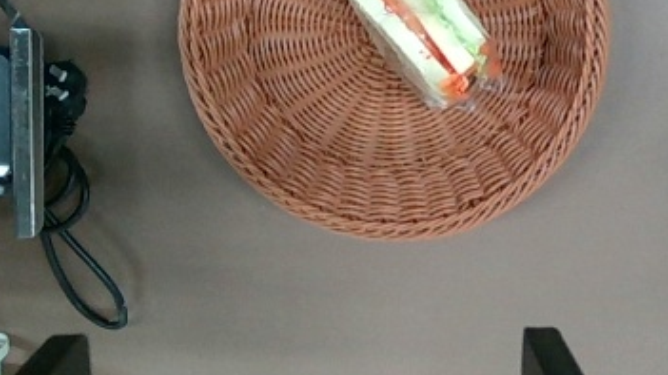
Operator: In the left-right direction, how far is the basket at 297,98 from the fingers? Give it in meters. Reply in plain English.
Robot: The TCP must translate sideways to align with the basket at 297,98, by 0.068 meters to the left.
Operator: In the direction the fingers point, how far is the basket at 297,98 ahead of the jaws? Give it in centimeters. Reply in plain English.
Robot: The forward offset of the basket at 297,98 from the gripper's fingertips along the approach axis is 40.0 centimeters.
